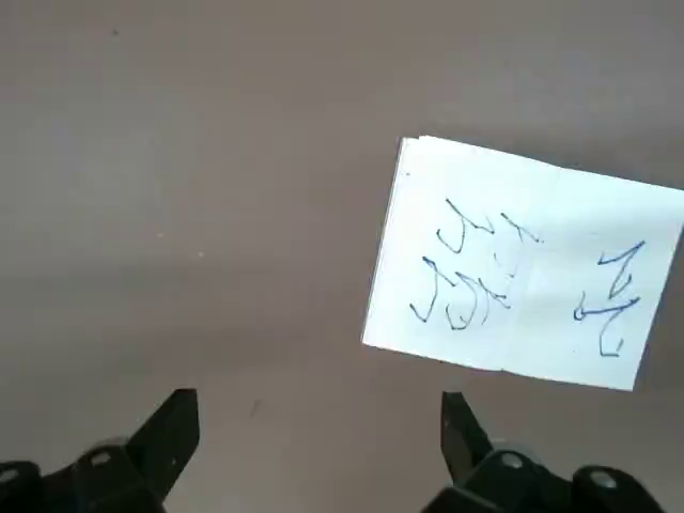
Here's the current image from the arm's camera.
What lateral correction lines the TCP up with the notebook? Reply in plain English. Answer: Lining my fingers up with the notebook takes a sideways move of 177 mm to the right.
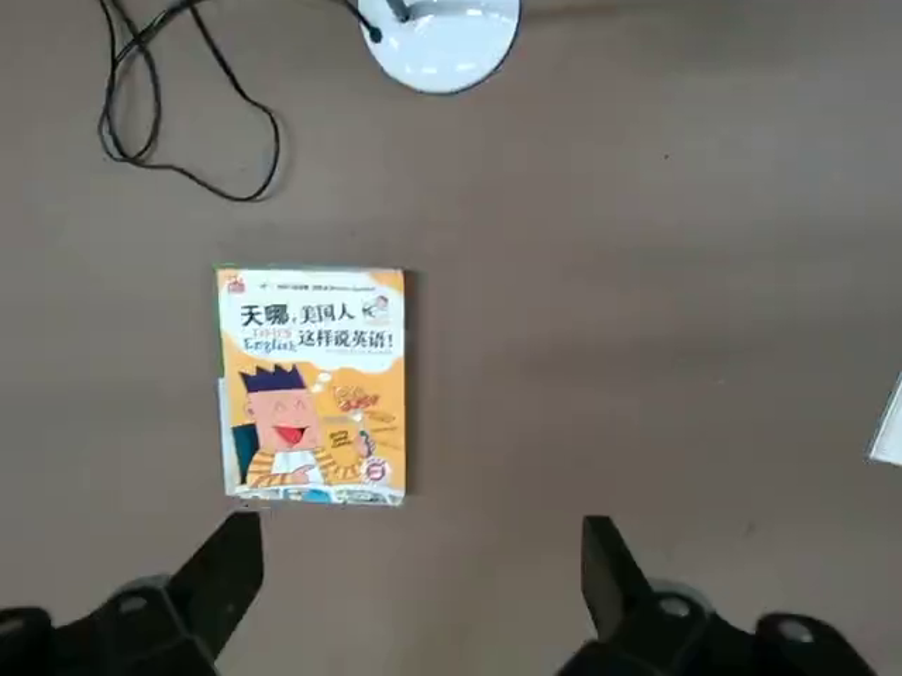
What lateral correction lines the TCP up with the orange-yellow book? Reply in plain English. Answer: Lining my fingers up with the orange-yellow book takes a sideways move of 132 mm to the left.
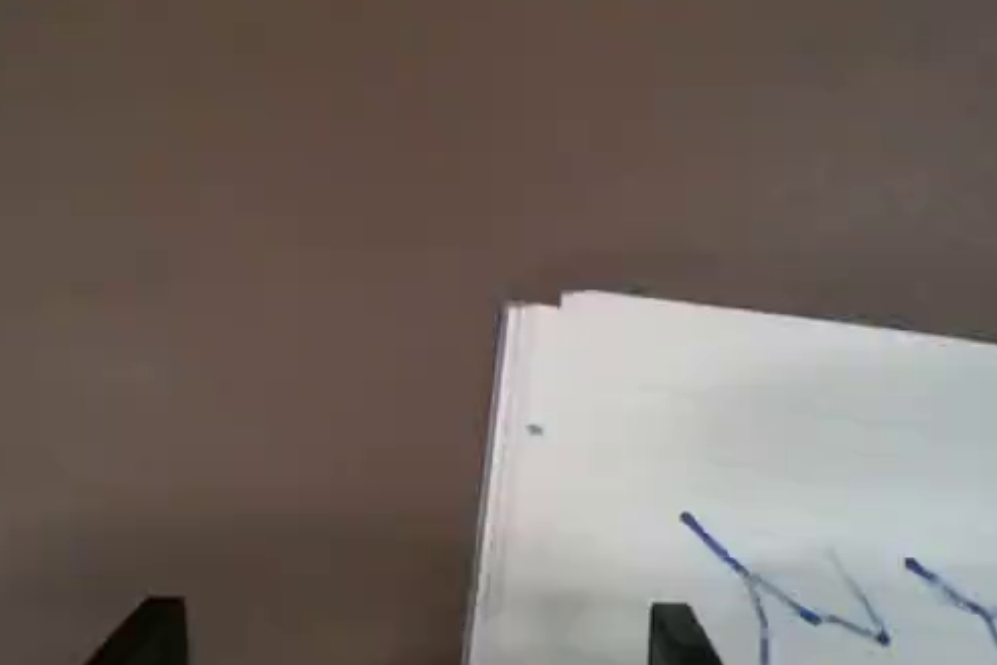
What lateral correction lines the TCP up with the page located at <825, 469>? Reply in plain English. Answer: Lining my fingers up with the page located at <825, 469> takes a sideways move of 101 mm to the right.
